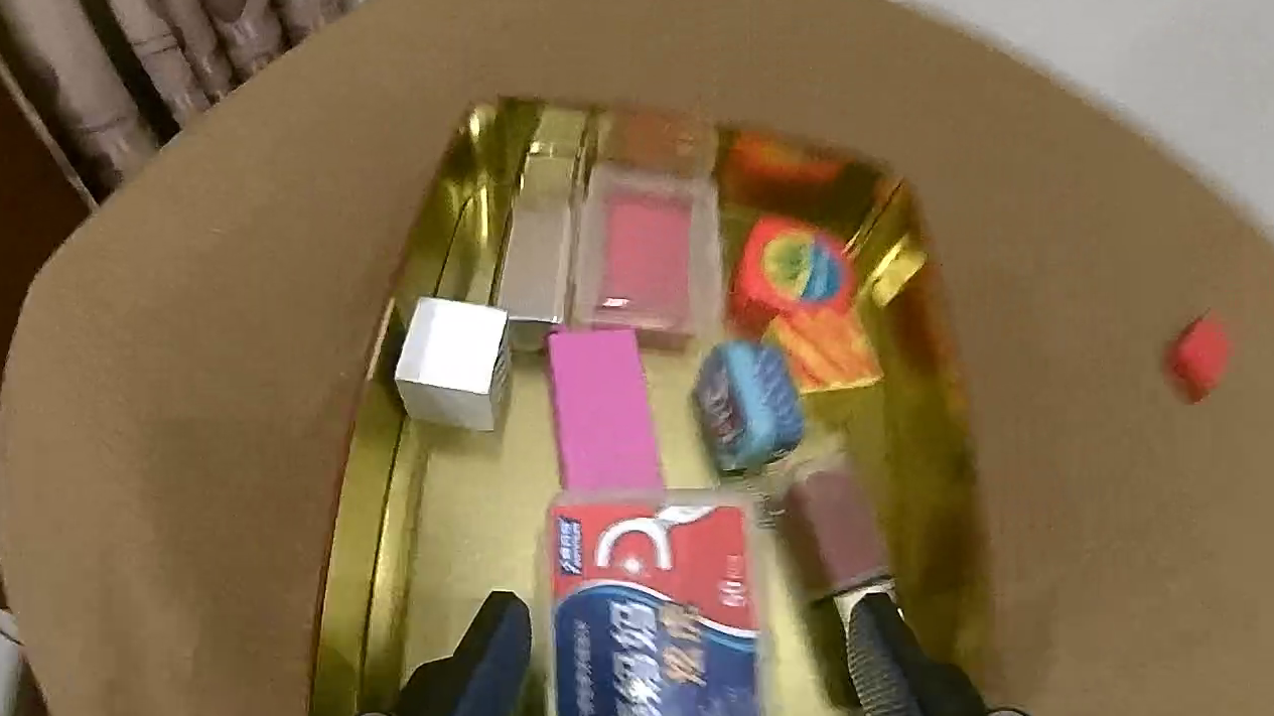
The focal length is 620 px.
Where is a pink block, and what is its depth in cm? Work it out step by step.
Location: (599, 410)
Edge pixels: (553, 417), (650, 406)
Apparent size = sqrt((650 - 553)**2 + (417 - 406)**2) = 98 px
Real size ~ 2.9 cm
Depth = focal length * real size / apparent size = 620 * 2.9 / 98 = 18.3 cm
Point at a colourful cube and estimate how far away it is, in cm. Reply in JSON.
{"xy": [790, 274], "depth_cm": 21.0}
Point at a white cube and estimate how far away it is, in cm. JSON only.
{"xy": [452, 362], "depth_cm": 16.4}
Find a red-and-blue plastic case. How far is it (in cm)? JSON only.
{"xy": [659, 648], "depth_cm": 14.2}
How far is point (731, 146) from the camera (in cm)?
21.7
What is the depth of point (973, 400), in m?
0.236
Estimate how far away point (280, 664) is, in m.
0.149
